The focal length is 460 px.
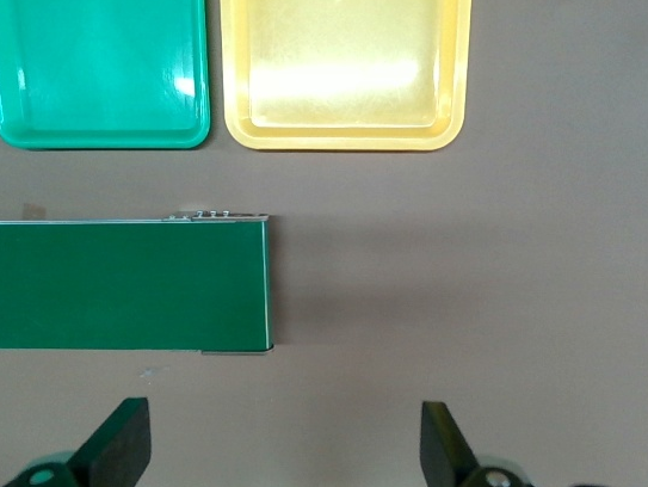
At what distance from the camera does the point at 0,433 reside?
2.113 ft

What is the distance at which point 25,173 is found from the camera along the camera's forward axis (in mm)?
565

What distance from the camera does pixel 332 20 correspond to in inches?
20.24

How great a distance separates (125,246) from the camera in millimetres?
507

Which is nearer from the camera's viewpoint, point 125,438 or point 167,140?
point 125,438

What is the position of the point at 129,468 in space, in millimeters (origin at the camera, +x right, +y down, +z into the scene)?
(-57, 66, 133)

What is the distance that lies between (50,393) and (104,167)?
325 millimetres

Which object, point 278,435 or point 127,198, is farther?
point 278,435

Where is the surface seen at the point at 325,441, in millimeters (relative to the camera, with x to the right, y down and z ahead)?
(2, 270, 629)

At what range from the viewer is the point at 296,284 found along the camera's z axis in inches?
22.94

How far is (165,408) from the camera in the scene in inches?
24.69

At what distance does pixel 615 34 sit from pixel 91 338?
683mm

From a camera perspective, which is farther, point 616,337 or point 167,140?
point 616,337

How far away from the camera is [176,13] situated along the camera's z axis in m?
0.52

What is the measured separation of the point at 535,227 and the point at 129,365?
55.1cm

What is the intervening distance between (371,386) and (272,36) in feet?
1.47

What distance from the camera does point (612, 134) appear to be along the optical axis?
1.741ft
